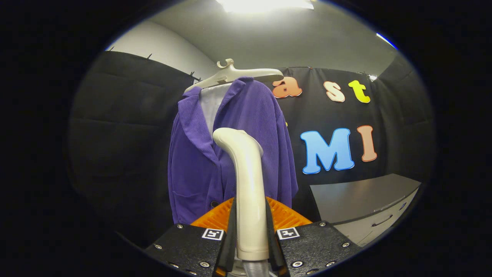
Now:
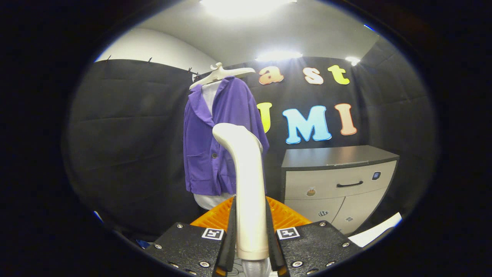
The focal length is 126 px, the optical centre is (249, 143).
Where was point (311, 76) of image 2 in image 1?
[332, 91]
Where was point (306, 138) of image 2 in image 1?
[327, 167]
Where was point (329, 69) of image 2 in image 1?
[349, 84]
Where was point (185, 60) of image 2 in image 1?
[188, 62]
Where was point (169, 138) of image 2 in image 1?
[158, 154]
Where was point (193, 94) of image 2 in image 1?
[185, 101]
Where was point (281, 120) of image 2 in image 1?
[299, 145]
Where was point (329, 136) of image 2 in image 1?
[352, 164]
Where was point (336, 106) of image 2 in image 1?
[358, 128]
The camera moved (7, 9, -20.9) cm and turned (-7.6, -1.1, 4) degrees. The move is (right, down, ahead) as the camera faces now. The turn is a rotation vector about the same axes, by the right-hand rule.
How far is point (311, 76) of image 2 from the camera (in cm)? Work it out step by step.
Match in image 1: (332, 91)
Lens distortion: too large to triangulate
Depth by eye ≈ 88.1 cm
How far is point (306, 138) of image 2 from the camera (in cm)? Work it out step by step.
Match in image 1: (327, 167)
Lens distortion: too large to triangulate
Depth by eye ≈ 87.6 cm
